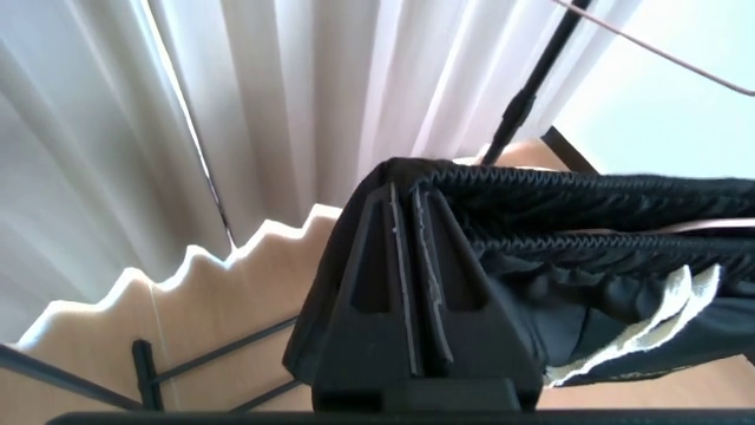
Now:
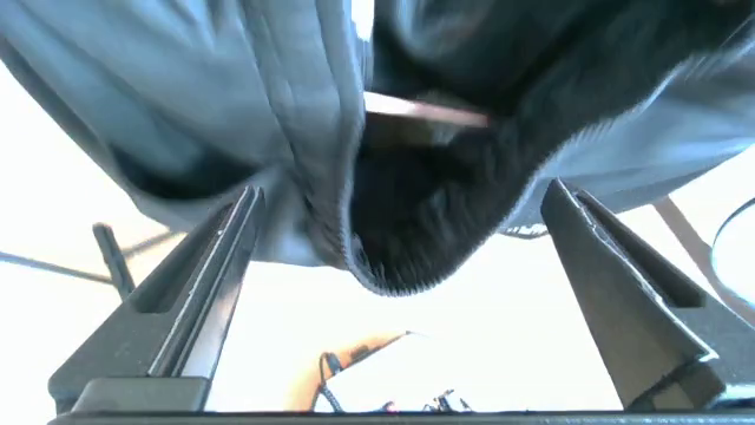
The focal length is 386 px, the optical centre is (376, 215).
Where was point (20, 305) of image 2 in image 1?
out of view
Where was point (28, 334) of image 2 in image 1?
out of view
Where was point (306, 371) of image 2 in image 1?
out of view
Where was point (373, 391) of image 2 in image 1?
out of view
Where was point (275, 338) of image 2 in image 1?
out of view
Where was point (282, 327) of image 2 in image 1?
out of view
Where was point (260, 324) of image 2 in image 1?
out of view
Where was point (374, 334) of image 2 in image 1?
out of view
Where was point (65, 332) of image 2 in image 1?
out of view
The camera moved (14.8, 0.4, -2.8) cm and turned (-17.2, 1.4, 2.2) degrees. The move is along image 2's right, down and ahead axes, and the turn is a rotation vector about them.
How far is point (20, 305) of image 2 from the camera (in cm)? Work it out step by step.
Same point in image 1: out of view, so can't triangulate
Depth ≈ 108.8 cm
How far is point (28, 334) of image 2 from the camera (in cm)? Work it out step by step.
Same point in image 1: out of view, so can't triangulate
Depth ≈ 107.0 cm
